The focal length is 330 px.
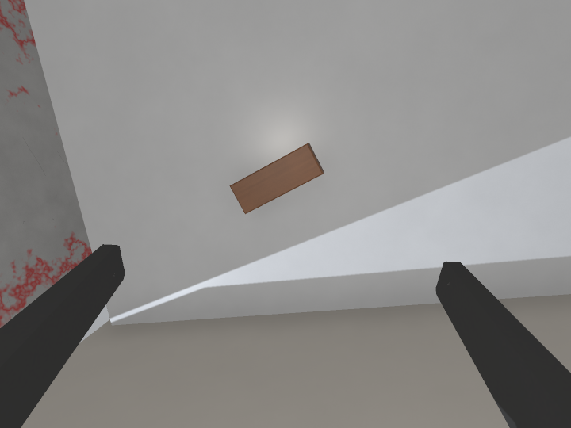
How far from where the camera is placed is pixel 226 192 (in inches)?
11.69

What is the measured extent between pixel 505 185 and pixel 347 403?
0.202 m

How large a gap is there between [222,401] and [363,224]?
0.555 feet

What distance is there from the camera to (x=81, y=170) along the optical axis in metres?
0.313

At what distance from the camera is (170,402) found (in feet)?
0.715

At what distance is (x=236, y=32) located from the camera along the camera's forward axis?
268mm

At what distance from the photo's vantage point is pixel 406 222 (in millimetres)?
279

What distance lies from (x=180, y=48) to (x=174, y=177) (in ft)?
0.354

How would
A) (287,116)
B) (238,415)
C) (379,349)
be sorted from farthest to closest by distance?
(287,116) > (379,349) > (238,415)

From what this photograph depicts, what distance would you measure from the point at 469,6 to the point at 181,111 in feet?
0.772

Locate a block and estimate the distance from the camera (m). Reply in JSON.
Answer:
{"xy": [277, 178], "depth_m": 0.268}

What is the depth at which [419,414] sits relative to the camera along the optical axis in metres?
0.179

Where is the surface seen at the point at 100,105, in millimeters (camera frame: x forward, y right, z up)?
(297, -164, 97)

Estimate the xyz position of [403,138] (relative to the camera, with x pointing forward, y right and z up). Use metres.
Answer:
(0.266, 0.094, 0.060)

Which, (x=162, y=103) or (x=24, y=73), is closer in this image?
(x=162, y=103)

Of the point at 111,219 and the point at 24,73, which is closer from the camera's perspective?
the point at 111,219

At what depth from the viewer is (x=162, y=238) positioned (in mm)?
316

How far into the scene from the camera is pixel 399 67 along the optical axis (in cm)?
25.6
